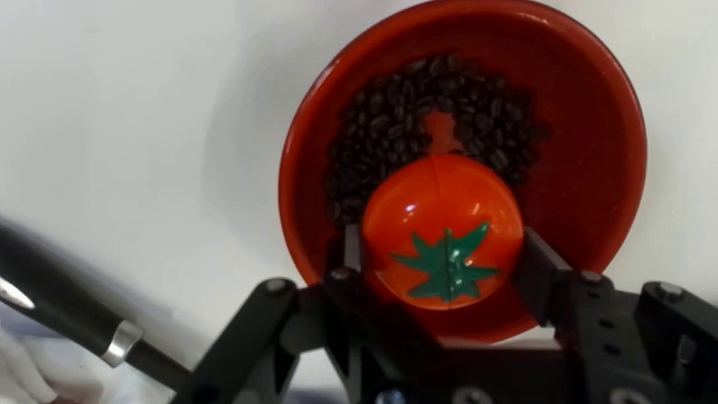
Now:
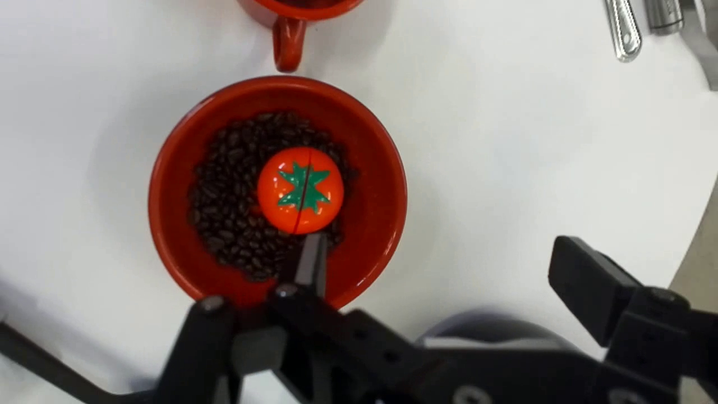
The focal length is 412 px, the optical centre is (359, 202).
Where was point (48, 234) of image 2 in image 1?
[173, 239]
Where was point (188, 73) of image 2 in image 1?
[307, 18]
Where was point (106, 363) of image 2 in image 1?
hidden
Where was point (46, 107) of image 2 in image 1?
[148, 89]
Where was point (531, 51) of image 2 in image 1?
out of view
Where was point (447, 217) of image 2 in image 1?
[668, 181]
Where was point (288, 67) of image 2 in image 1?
out of view
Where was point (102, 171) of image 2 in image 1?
[219, 161]
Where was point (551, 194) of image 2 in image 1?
out of view
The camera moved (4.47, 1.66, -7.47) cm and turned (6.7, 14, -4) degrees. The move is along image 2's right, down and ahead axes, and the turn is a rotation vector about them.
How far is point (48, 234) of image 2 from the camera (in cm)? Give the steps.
Same point in image 1: (173, 239)
Lens distortion: small
Without the rotation = (173, 239) rotated by (-6.7, -14, 4) degrees = (24, 279)
Disparity in y = 279 − 234 = 45 px
Pixels from centre = 279 − 202 = 77 px
Depth = (focal length × move down − pixels from centre × move ahead) / disparity = (412 × 1.66 − 77 × (-7.47)) / 45 = (683.92 − (-575.19)) / 45 = 1259.11 / 45 = 28.0 cm
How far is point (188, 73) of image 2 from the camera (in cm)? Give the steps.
Same point in image 1: (307, 18)
Lens distortion: small
Without the rotation = (307, 18) rotated by (-6.7, -14, 4) degrees = (216, 58)
Disparity in x = 216 − 188 = 28 px
Pixels from centre = 216 − 359 = -143 px
Depth = (focal length × move right − pixels from centre × move ahead) / disparity = (412 × 4.47 − (-143) × (-7.47)) / 28 = (1841.64 − 1068.21) / 28 = 773.43 / 28 = 27.6 cm
